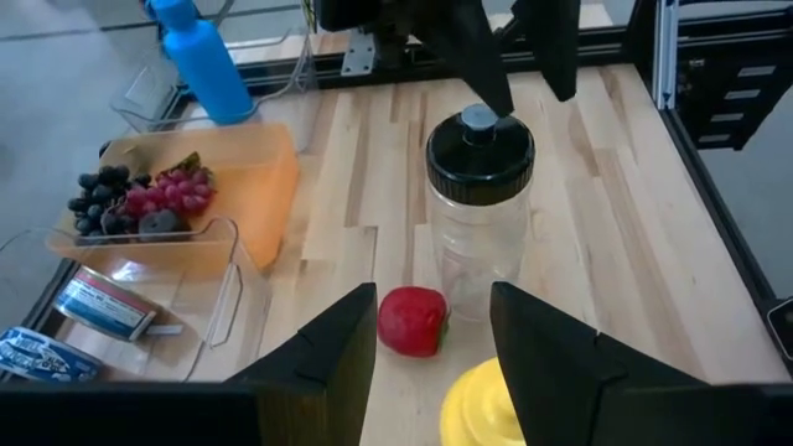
To bring the tool in line with the black lid at <480, 198>, nudge it right.
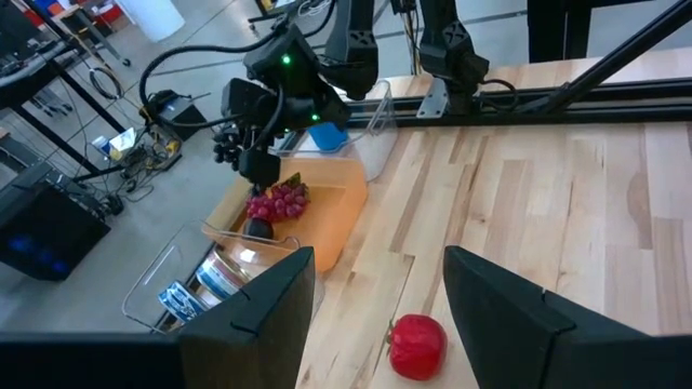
To bring the tool in line with the red apple, nudge it right.
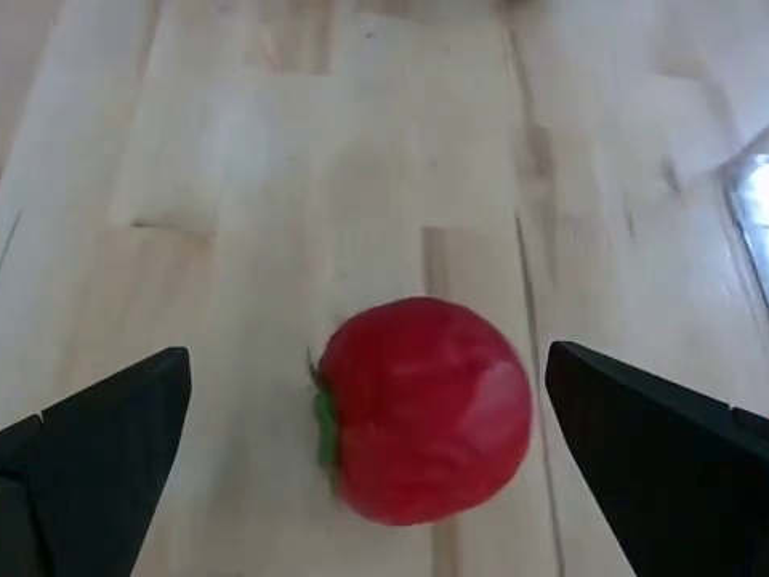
To bring the tool in line with the strawberry, nudge it right.
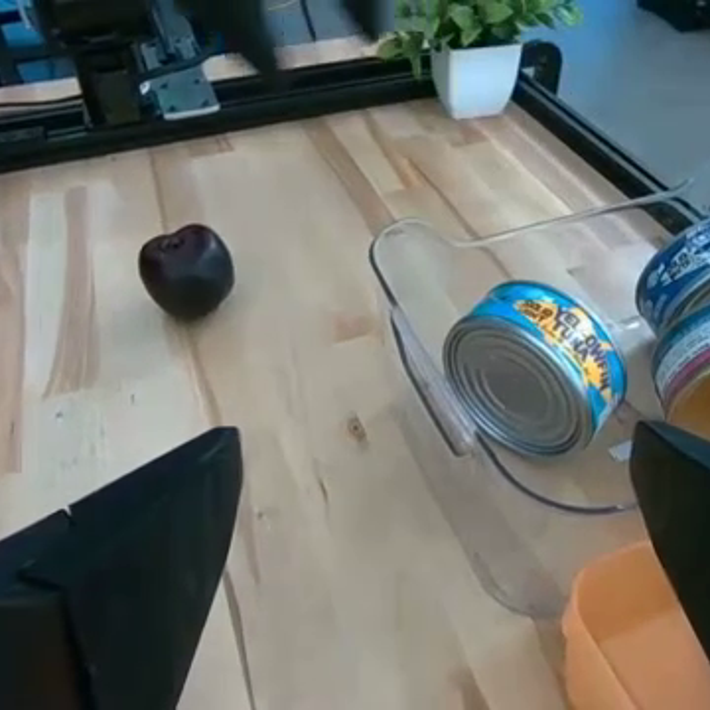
To bring the tool in line with the dark plum, nudge it left.
